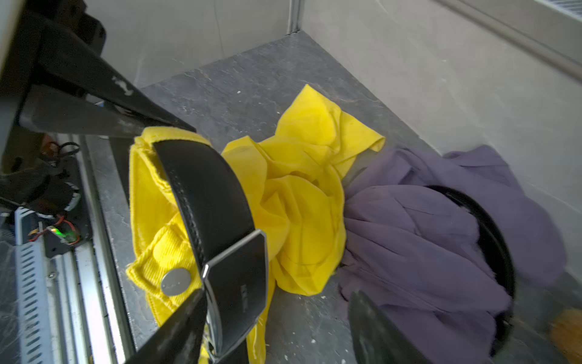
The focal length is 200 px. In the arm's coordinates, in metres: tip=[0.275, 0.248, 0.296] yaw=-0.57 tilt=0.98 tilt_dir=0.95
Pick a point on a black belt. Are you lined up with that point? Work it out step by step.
Black belt: at (208, 195)
Where the gripper would land, going straight down: (269, 304)
Gap right in the image ~ -0.041 m
Gap up in the image ~ 0.046 m
Image right, in the arm's axes = (cos(yaw), sin(yaw)) = (cos(-0.57), sin(-0.57)) = (0.842, -0.540)
Image up, in the arm's axes = (-sin(yaw), cos(yaw)) = (0.540, 0.842)
Move = gap right * image right + gap up * image up = -0.041 * (0.842, -0.540) + 0.046 * (0.540, 0.842) = (-0.010, 0.061) m
Target = tip + move = (0.275, 0.248) + (-0.010, 0.061) = (0.265, 0.309) m
Distance to move = sqrt((-0.010)**2 + 0.061**2) = 0.062 m
Lined up (within 0.02 m)? 0.062 >= 0.02, so no
